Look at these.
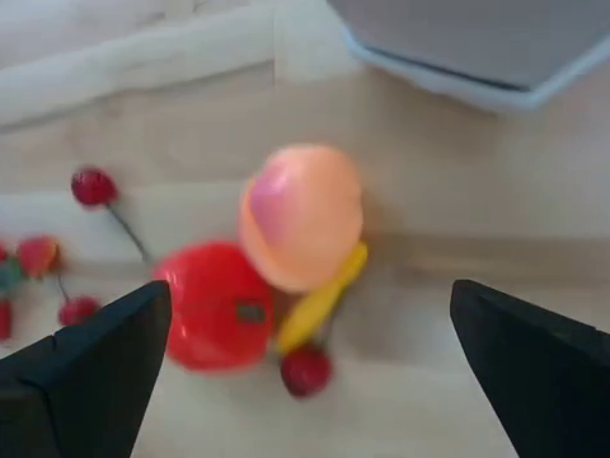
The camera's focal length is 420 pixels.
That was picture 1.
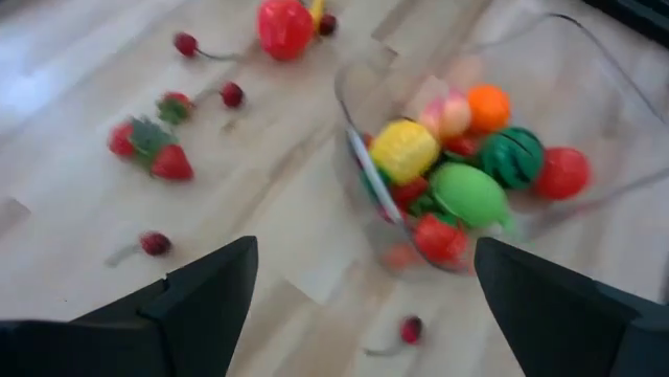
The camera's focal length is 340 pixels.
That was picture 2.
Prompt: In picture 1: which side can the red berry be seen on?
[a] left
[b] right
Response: [a]

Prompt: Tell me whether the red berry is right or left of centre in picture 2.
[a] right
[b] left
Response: [b]

